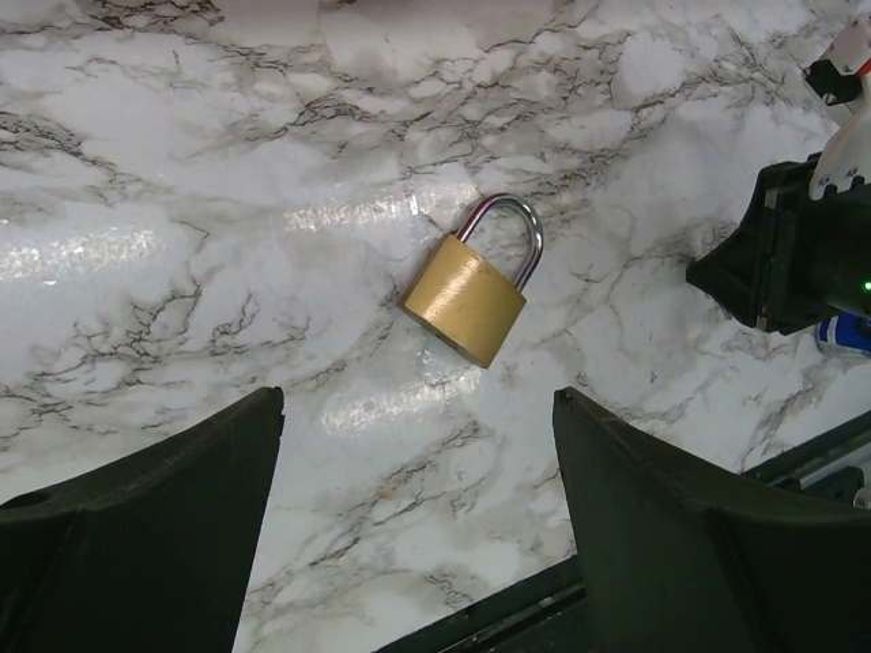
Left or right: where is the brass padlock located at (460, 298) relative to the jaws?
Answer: Pretty sure it's right.
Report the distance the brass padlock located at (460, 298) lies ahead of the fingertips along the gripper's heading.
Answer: Roughly 5.0 in ahead of the tips.
